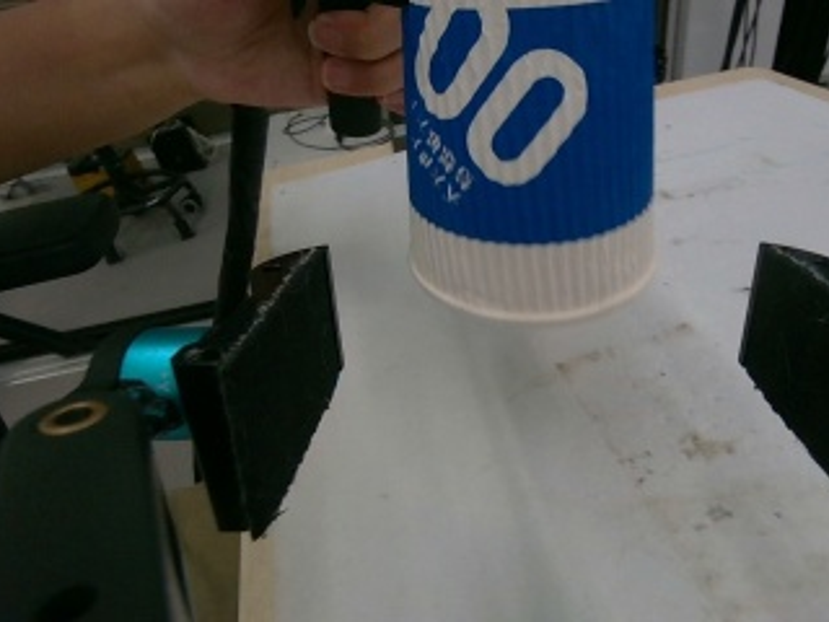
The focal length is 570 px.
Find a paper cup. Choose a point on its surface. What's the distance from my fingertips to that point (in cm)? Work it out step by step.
Where the fingertips would meet: at (541, 343), depth ≈ 11.2 cm
Paper cup: at (529, 71), depth ≈ 12.1 cm
Forward = object depth − fingertip depth = 12.1 − 11.2 = 0.9 cm
Right of the fingertips ≈ -0.2 cm
Down from the fingertips ≈ -5.8 cm
Total distance = √(forward² + right² + down²) = √(0.9² + (-0.2)² + (-5.8)²) = 5.9 cm
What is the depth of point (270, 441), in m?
0.080
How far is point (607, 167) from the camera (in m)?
0.132
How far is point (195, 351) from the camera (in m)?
0.071
